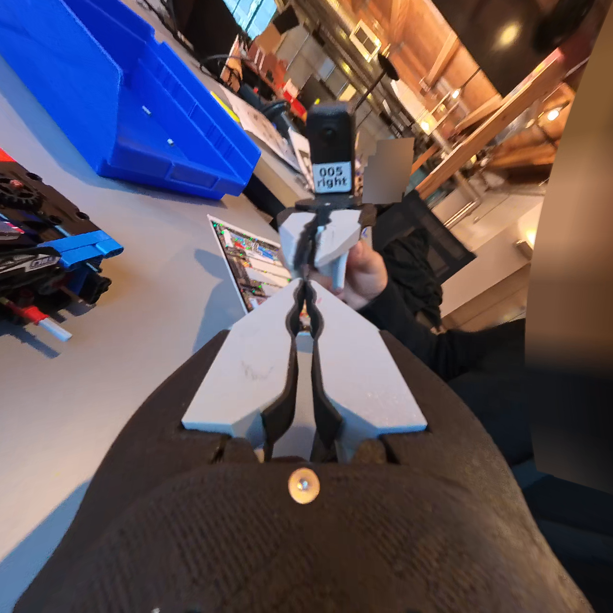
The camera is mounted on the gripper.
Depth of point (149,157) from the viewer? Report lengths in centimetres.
26.4 centimetres
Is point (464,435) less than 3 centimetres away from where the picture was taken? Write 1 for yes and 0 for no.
0
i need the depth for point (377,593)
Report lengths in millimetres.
38 millimetres
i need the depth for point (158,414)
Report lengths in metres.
0.066 metres
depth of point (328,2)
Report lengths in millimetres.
4835 millimetres
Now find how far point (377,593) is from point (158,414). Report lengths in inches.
2.3 inches
